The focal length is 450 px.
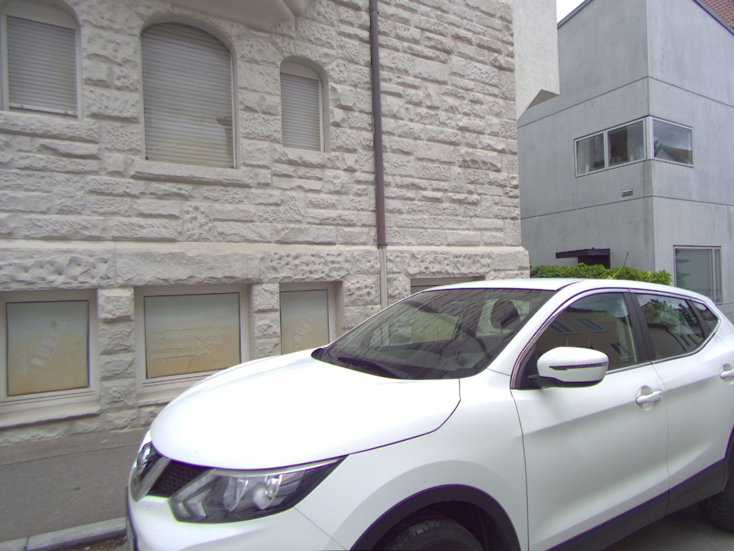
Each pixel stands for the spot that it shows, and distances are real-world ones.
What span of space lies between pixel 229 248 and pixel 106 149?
58.5 inches

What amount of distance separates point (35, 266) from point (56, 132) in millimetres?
1228

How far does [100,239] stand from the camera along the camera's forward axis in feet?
14.7

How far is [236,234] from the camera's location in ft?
16.9

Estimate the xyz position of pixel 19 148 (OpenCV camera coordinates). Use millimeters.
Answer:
(-3150, -1110, 4148)

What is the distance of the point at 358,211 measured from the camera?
597cm

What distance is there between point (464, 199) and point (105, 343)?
16.5ft

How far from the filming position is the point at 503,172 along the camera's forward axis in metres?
7.34

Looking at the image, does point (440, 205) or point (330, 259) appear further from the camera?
point (440, 205)

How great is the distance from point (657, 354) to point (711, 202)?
13657mm

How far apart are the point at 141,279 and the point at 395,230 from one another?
322 cm

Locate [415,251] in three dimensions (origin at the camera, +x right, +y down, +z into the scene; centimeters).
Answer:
(69, -32, 632)

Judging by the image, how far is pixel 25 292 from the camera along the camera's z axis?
13.6 feet

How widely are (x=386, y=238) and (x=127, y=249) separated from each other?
313 cm

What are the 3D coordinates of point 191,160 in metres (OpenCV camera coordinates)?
(-1.97, -1.24, 5.12)

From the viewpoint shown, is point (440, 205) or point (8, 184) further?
point (440, 205)

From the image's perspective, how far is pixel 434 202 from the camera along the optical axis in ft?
21.6

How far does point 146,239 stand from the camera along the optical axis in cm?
467

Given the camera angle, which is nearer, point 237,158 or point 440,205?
point 237,158

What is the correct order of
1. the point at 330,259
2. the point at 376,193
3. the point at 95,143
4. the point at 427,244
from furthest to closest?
the point at 427,244 > the point at 376,193 > the point at 330,259 > the point at 95,143

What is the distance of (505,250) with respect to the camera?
7.19 meters

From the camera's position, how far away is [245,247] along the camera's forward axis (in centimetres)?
517

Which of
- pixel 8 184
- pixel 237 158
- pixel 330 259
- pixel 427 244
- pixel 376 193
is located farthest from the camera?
pixel 427 244
